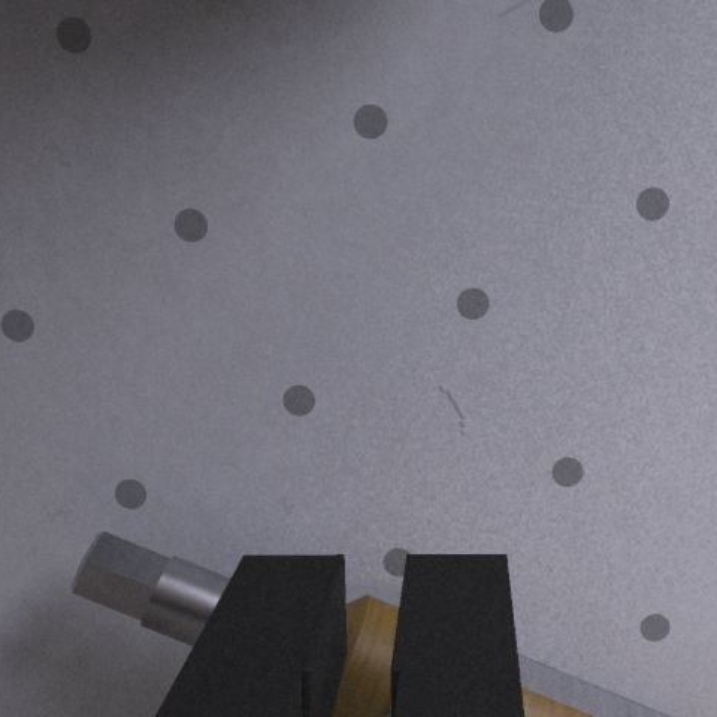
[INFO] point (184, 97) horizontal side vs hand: left
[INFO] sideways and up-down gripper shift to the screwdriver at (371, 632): 0 centimeters left and 1 centimeter down
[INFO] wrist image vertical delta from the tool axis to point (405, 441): 1 centimeter up
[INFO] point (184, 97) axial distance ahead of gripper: 3 centimeters
